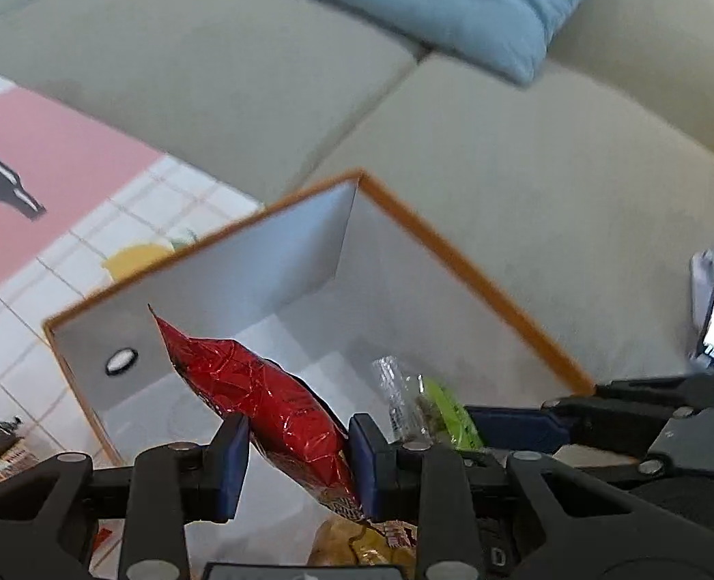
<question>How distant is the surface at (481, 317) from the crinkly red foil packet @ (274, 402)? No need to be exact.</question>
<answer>19 centimeters</answer>
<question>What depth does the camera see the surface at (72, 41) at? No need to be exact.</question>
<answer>58 centimeters</answer>
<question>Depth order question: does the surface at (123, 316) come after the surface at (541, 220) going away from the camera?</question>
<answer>No</answer>
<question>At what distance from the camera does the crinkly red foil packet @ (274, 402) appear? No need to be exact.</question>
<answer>13 centimeters</answer>
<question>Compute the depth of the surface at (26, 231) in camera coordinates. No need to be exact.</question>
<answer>38 centimeters</answer>
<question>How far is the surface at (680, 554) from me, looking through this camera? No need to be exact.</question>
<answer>6 centimeters</answer>
